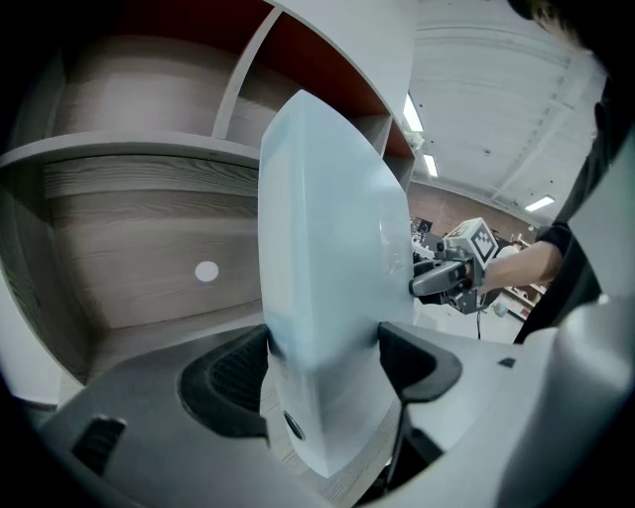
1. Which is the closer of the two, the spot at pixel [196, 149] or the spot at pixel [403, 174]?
spot at pixel [196, 149]
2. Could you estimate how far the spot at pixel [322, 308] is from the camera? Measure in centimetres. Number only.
8.2
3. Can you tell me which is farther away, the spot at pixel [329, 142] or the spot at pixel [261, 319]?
spot at pixel [261, 319]
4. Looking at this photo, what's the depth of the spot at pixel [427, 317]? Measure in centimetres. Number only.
52.1
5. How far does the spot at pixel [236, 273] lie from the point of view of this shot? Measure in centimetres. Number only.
33.0
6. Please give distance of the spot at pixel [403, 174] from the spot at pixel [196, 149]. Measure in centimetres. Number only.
60.4
